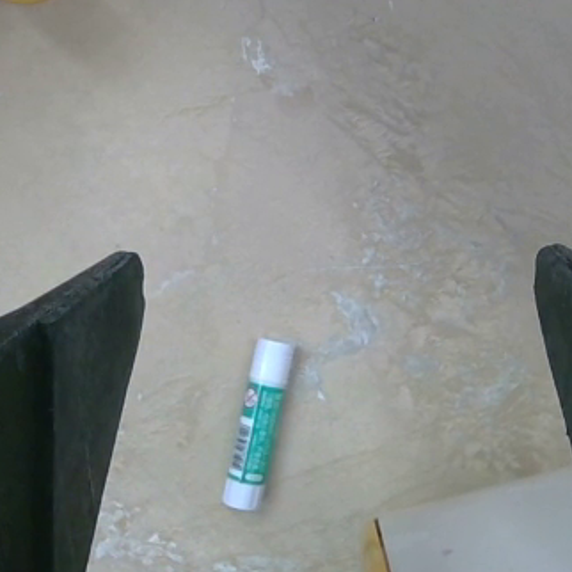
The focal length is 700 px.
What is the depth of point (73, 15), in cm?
41.0
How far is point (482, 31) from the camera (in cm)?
40.4
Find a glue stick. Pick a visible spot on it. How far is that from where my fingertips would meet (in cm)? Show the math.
Where the fingertips would meet: pixel (331, 257), depth: about 15.0 cm
Glue stick: pixel (267, 382), depth: about 34.7 cm
Forward = object depth - fingertip depth = 34.7 - 15.0 = 19.7 cm
Right of the fingertips: about -3.4 cm
Down from the fingertips: about 8.3 cm
Distance = sqrt(forward^2 + right^2 + down^2) = sqrt(19.7^2 + (-3.4)^2 + 8.3^2) = 21.6 cm
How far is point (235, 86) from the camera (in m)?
0.400
